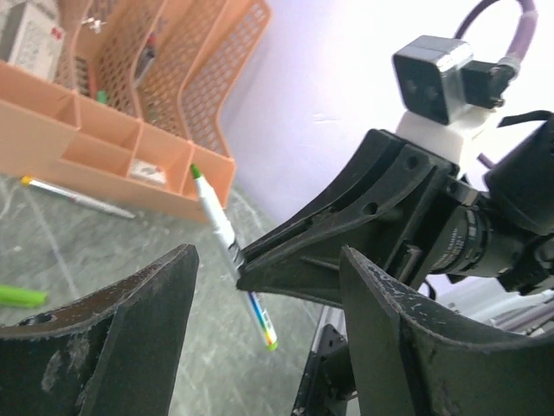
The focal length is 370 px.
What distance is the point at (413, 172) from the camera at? I'd say 19.2 cm.
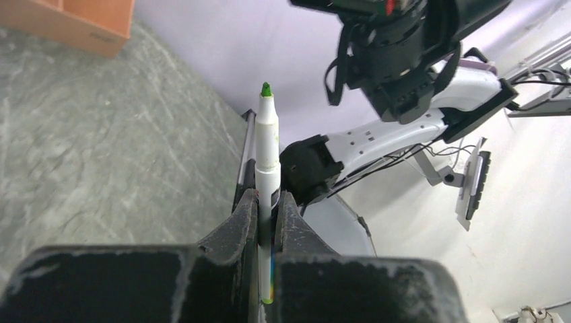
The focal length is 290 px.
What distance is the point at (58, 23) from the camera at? I'd say 31.7 cm.
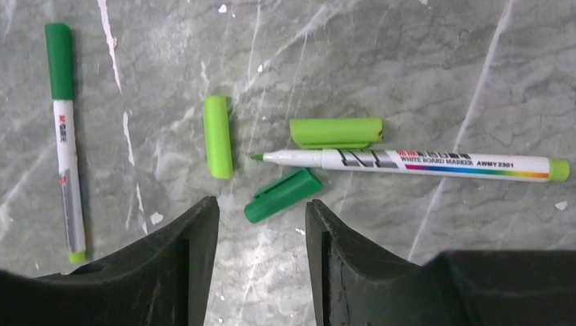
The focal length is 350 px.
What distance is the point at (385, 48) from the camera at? I'd say 16.1 cm.
